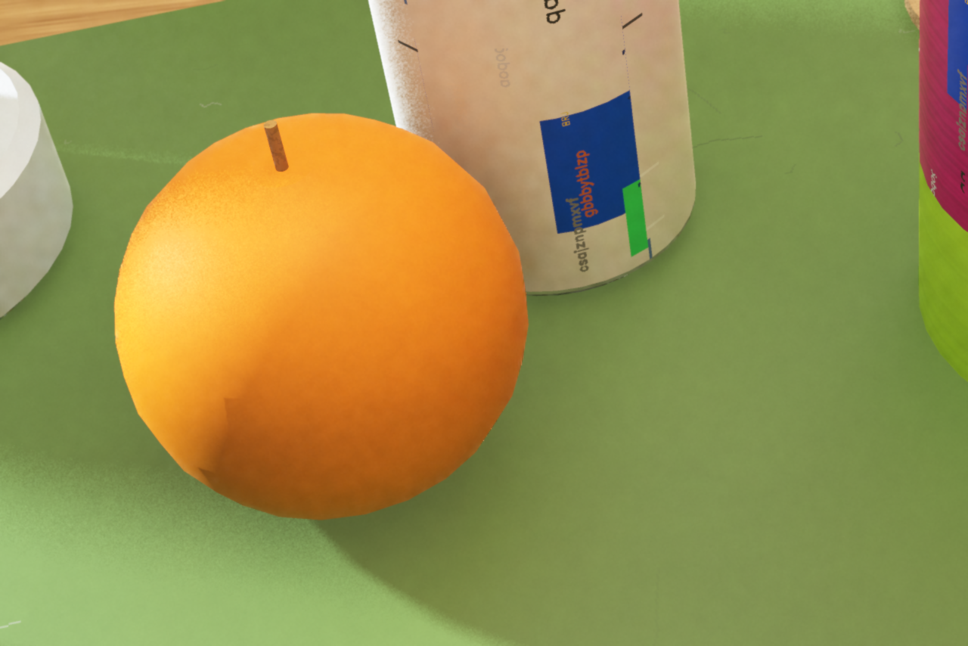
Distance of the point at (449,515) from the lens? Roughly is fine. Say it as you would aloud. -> thirty-nine centimetres
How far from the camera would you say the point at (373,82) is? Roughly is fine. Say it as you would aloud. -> fifty-one centimetres
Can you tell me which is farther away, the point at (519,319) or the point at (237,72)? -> the point at (237,72)
